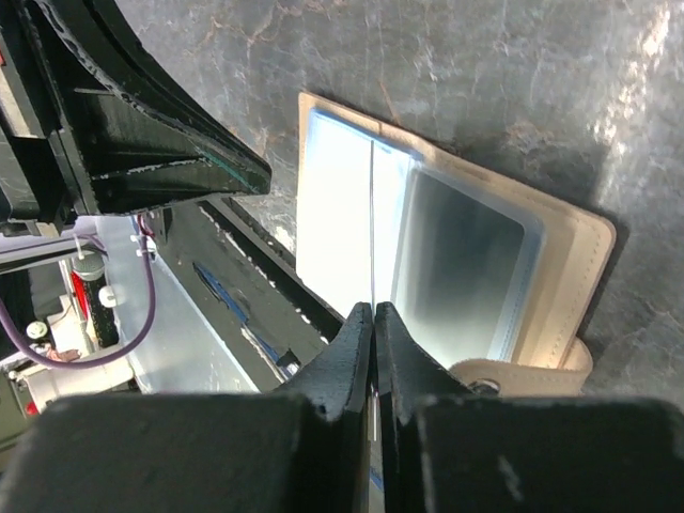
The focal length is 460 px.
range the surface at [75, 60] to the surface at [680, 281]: 21 cm
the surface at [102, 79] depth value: 17 cm
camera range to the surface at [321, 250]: 24 cm
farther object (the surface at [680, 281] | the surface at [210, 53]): The surface at [210, 53]
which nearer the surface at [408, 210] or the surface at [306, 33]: The surface at [408, 210]
